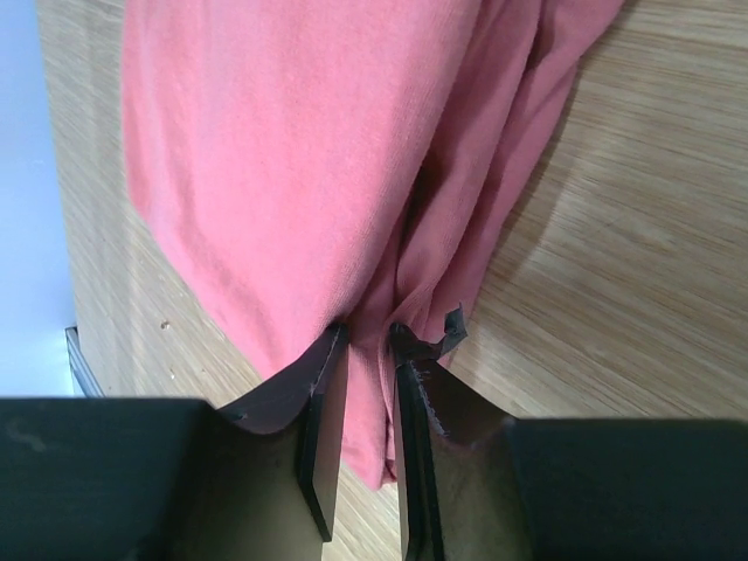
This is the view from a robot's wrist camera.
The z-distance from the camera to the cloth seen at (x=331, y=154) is 13.3 cm.
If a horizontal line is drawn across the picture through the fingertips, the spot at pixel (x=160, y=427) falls below it.
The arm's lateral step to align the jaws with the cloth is 1.0 cm left.
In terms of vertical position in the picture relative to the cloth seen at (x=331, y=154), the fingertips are further down.
